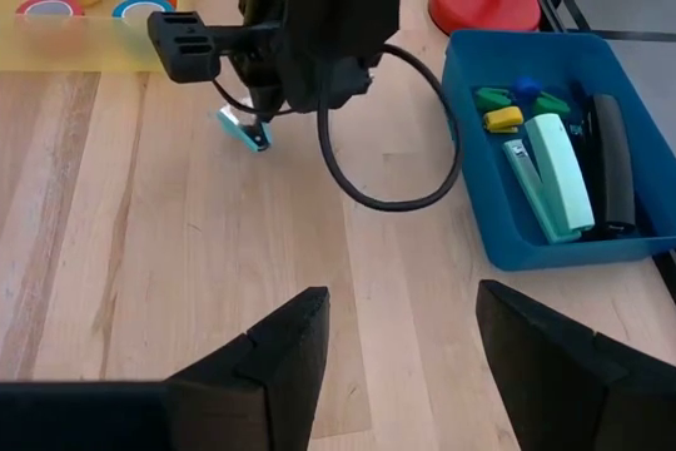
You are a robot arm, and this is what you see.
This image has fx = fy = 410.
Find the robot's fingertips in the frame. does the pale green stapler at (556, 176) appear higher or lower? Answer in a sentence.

The pale green stapler at (556, 176) is higher in the frame.

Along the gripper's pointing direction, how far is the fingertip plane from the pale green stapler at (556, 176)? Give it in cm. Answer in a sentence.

The gripper's remaining advance to be level with the pale green stapler at (556, 176) is 26.5 cm.

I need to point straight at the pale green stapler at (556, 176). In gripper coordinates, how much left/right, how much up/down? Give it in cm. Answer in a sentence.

To center the pale green stapler at (556, 176) on the tool axis, the gripper moves 16.5 cm right and 3.0 cm down.

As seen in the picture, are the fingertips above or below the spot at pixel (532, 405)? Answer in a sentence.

In the picture, the fingertips are above the spot at pixel (532, 405).

